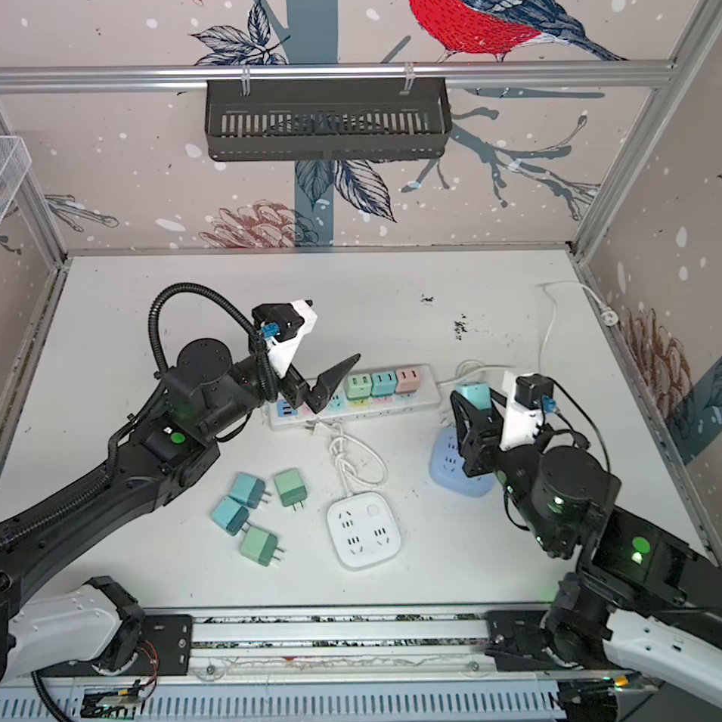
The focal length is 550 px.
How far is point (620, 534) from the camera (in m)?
0.548
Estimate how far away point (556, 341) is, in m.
1.061
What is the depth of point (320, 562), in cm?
81.5
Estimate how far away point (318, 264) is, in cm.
124.7
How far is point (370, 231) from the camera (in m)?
1.248
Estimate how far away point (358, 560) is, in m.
0.798
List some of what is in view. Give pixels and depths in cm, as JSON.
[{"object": "teal charger plug", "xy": [231, 515], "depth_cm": 84.1}, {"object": "white power strip cable", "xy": [610, 318], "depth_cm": 114.4}, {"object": "white square socket cube", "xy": [364, 528], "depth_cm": 82.4}, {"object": "white cube socket cable", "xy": [355, 458], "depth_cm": 92.4}, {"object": "teal charger plug", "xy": [249, 489], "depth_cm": 87.1}]
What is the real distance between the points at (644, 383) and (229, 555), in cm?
84.0
